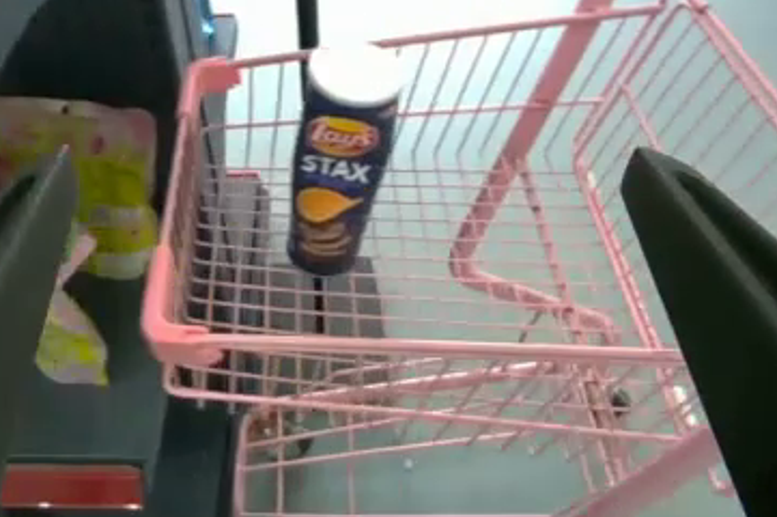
**What's the distance to the white lid from the camera position?**
approximately 49.8 centimetres

**how wide is the white lid, more than 3 centimetres?**
yes

